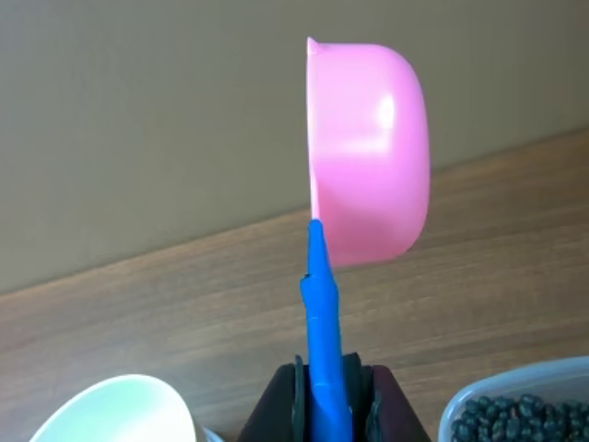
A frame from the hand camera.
| the pink scoop at (368, 123) width (real) | 32 mm. |
| longest side of the pink scoop at (368, 123) | 59 mm. |
